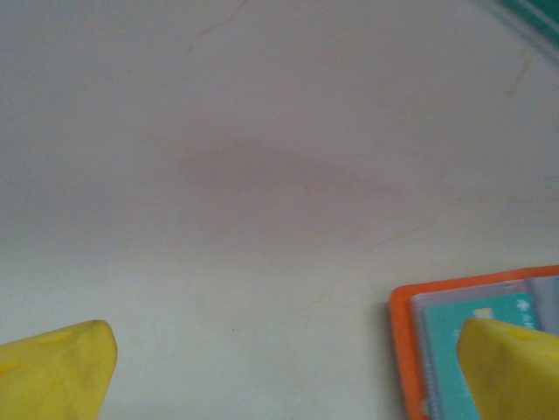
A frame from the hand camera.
Operator: how far up or down should you move the gripper, in its own frame, to line up on the credit card seen at x=445, y=359? I need it in millimetres. Format: JSON Count down as positive.
Robot: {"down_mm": 48}
Operator: how far is the hand from the green strip seen at x=534, y=19 at the finger tips
I need it in millimetres. Format: JSON
Robot: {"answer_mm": 228}
Operator: gripper has to go right for the credit card seen at x=445, y=359? Format: JSON
Robot: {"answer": true}
Operator: Do you need to move left to be aligned with the card holder seen at x=454, y=296? Format: JSON
Robot: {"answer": false}
Operator: Tell me the distance from the viewpoint to the credit card seen at x=445, y=359. I need it in millimetres. Format: JSON
Robot: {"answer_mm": 144}
Operator: What's the approach distance from the fingertips to the card holder seen at x=454, y=296? I need it in millimetres. Format: JSON
Robot: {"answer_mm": 53}
